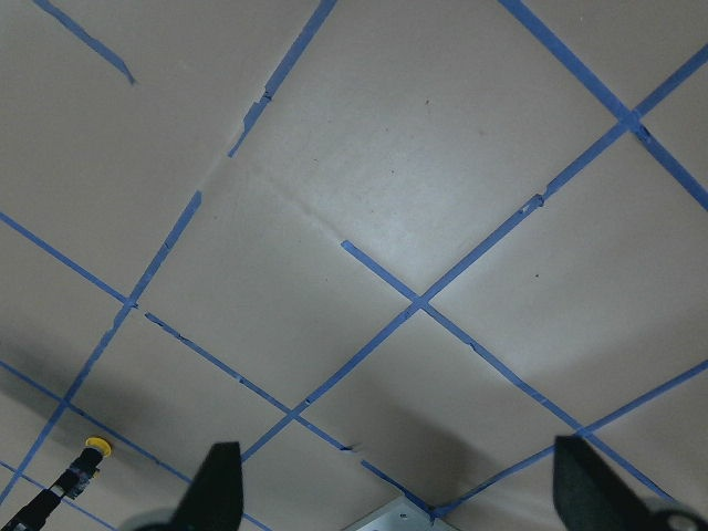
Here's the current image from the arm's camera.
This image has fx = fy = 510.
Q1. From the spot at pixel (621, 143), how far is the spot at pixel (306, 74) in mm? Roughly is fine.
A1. 263mm

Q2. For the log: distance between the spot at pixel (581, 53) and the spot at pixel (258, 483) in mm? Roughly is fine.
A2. 667mm

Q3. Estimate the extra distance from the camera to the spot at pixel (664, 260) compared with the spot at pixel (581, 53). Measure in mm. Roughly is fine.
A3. 72mm

